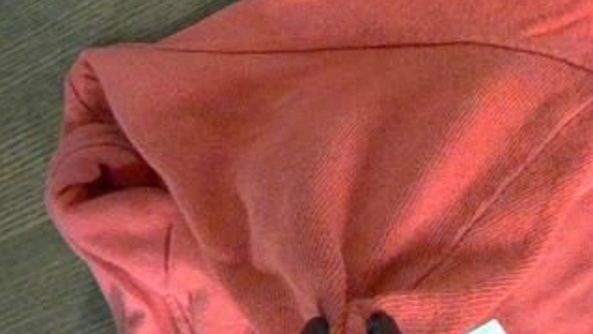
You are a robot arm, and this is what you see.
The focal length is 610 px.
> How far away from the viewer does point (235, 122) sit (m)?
0.181 m
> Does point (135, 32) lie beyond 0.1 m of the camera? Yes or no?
Yes
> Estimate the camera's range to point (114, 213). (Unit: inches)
7.5 in
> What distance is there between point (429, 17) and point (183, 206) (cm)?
8.9 cm
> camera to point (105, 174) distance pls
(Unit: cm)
19.8 cm
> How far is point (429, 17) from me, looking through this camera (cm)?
17.0 cm
